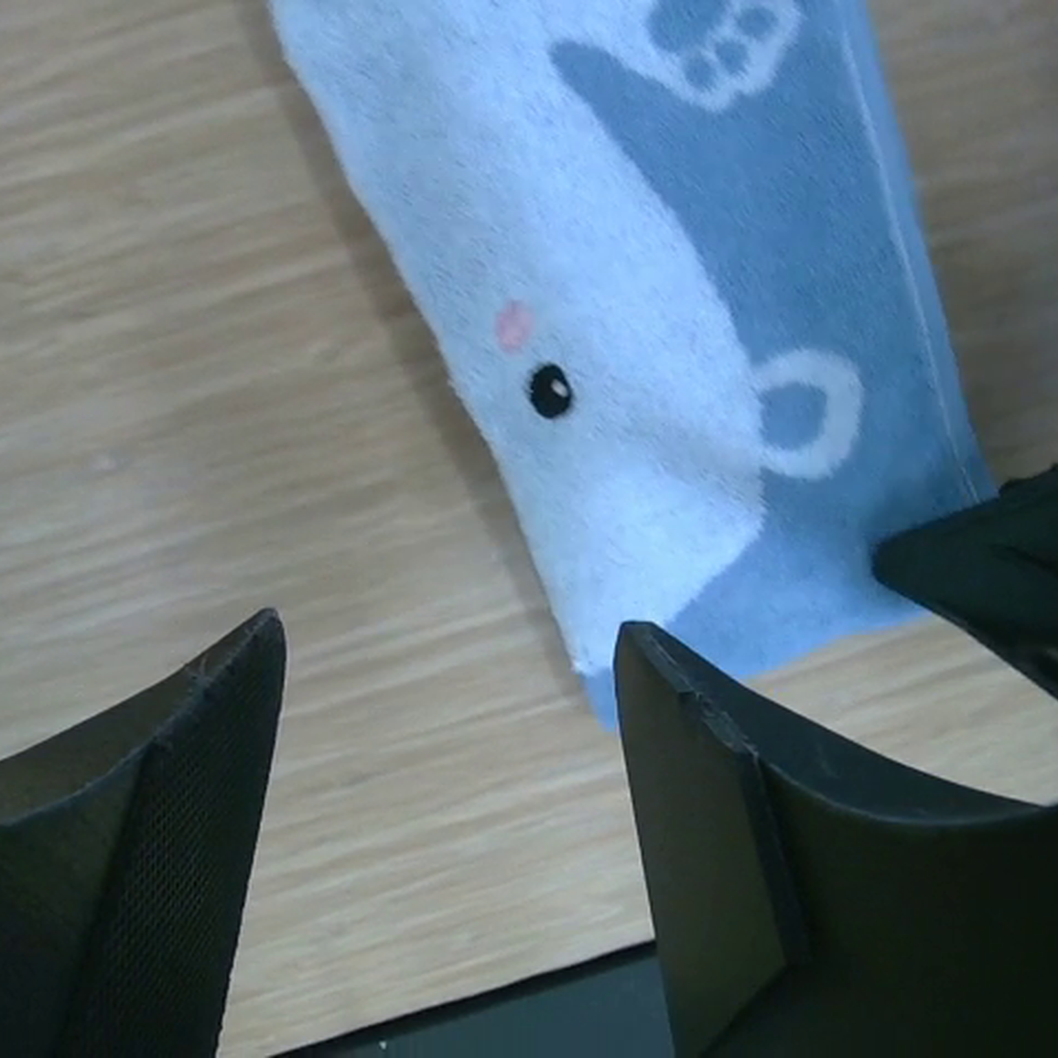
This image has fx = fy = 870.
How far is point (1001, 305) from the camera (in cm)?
24.6
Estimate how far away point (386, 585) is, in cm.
25.1
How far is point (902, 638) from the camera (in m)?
0.272
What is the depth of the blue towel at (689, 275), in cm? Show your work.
Real size ~ 12.8 cm
Opposite edges: (447, 361), (910, 197)
Size in the image = sqrt((910 - 447)**2 + (361 - 197)**2) = 491 px
Depth = focal length * real size / size in the image = 870 * 12.8 / 491 = 22.7 cm
